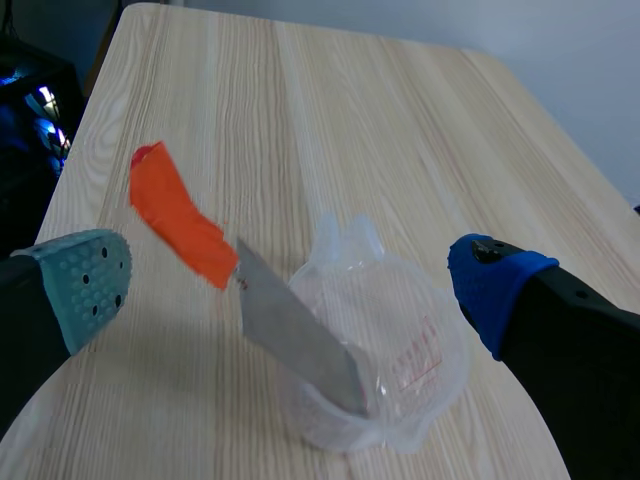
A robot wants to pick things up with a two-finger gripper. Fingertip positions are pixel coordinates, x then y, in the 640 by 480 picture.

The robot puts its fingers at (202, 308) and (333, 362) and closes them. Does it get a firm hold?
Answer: No

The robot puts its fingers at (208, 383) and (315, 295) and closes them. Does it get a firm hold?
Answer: Yes

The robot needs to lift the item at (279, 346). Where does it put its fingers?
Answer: [[248, 393], [322, 315]]

